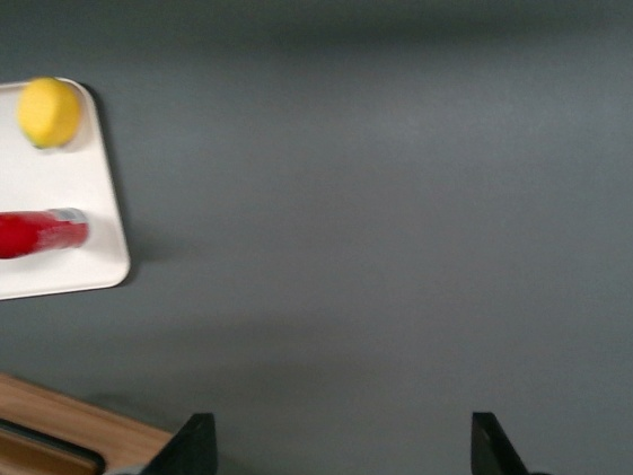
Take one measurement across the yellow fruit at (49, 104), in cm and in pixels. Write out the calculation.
True size ≈ 7.9 cm
Endpoints: (49, 77), (49, 146)
Size in the image = 146 − 77 = 69 px
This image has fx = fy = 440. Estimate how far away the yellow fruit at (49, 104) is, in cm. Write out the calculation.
Distance from the camera = focal length × true size / size in the image = 440 × 7.9 / 69 = 50.4 cm
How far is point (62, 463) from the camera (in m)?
0.49
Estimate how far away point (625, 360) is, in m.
0.62
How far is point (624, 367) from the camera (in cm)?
61.9
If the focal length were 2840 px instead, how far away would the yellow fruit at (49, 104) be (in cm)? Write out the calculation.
Distance from the camera = focal length × true size / size in the image = 2840 × 7.9 / 69 = 325.2 cm
